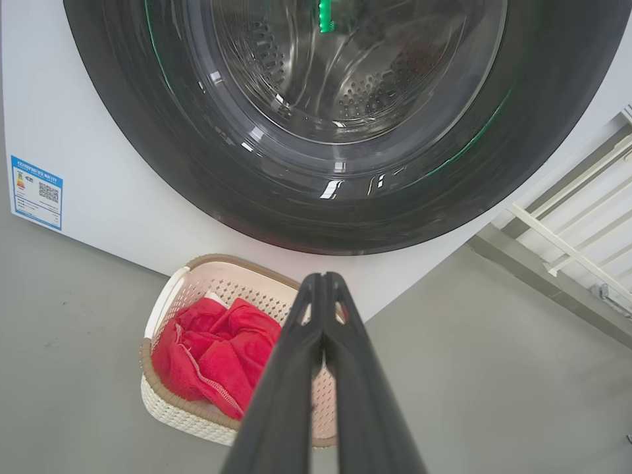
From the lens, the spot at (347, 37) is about 36 centimetres away.
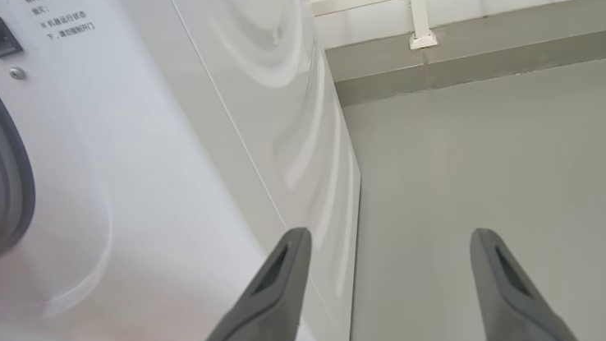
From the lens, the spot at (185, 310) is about 41 centimetres away.
